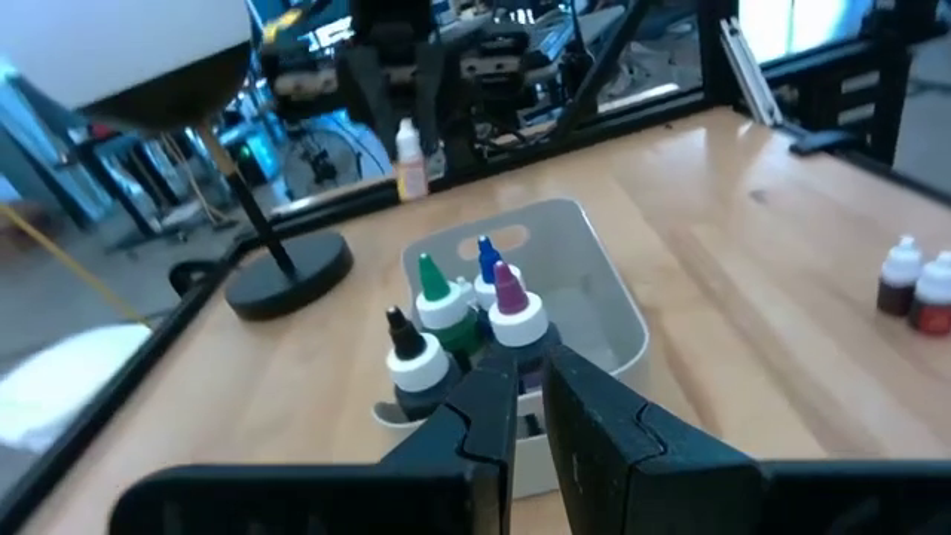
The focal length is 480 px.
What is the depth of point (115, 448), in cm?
42.3
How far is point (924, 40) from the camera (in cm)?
62.4
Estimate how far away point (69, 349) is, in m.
1.236
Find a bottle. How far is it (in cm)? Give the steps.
Position in the image: (923, 314)
Edges: (929, 263), (929, 333)
Apparent size = 333 − 263 = 70 px
Physical size ≈ 4.1 cm
Distance = focal length × physical size ÷ apparent size = 480 × 4.1 ÷ 70 = 28.1 cm
